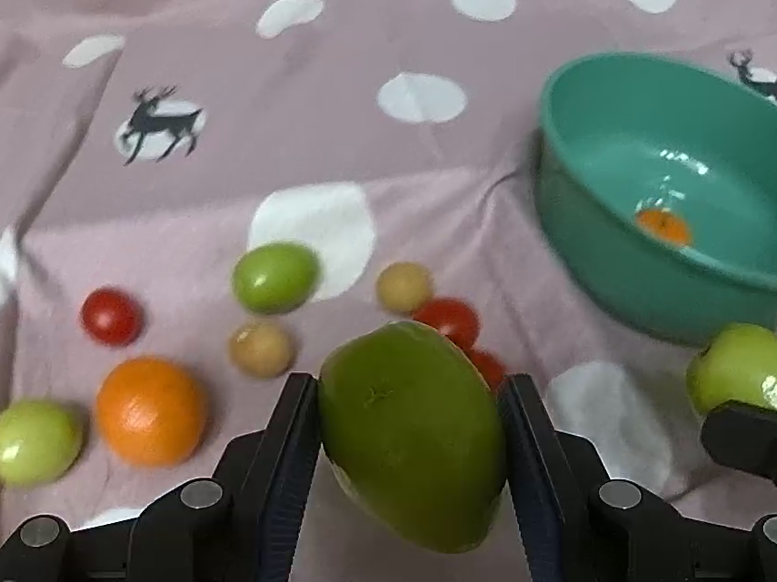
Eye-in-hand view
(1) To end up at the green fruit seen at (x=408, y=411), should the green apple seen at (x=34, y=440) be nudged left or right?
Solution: Right
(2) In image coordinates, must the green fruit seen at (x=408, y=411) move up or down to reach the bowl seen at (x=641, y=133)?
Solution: Up
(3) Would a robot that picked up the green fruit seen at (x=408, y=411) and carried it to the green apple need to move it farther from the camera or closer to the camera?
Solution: Farther
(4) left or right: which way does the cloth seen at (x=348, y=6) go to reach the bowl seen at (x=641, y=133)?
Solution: Right
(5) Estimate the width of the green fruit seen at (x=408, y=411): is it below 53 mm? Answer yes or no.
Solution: Yes
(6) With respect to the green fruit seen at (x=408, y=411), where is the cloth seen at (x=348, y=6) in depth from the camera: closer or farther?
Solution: Farther
